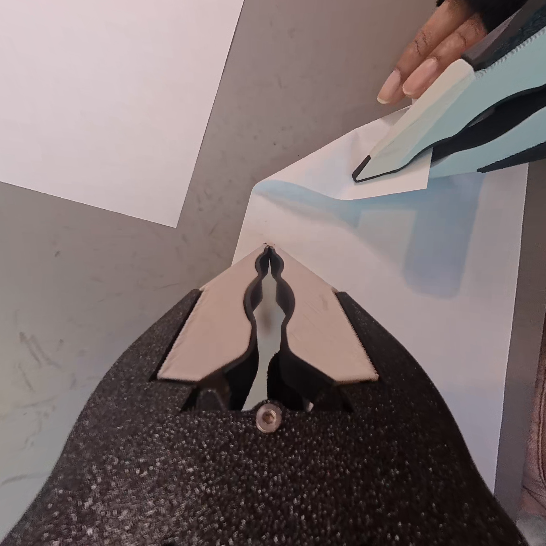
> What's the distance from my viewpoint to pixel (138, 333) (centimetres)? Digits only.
14
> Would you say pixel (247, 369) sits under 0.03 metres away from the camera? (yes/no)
No
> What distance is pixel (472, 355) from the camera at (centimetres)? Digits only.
17
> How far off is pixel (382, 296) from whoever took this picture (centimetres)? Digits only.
16
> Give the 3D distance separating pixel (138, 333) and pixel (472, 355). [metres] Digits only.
0.23
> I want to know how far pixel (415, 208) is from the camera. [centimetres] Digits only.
18
